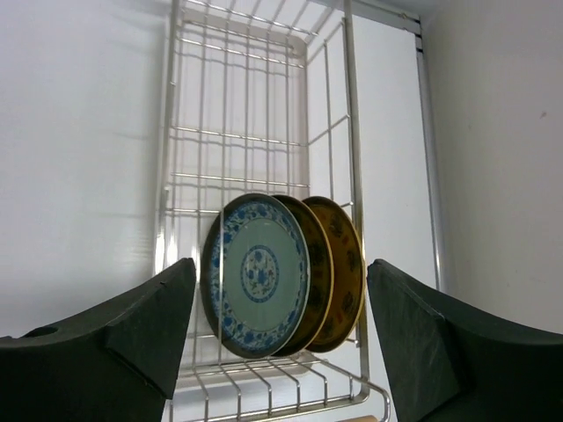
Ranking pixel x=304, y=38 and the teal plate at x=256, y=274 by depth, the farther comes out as pixel x=304, y=38.
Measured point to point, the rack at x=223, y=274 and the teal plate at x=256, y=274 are 37 mm apart.
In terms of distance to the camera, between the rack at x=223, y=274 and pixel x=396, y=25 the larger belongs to pixel x=396, y=25.
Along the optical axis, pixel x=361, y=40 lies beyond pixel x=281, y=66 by 73 mm.
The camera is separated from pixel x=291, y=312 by 288 mm.
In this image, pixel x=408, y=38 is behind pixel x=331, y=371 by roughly 160 mm.
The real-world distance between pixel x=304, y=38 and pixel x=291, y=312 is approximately 394 mm.
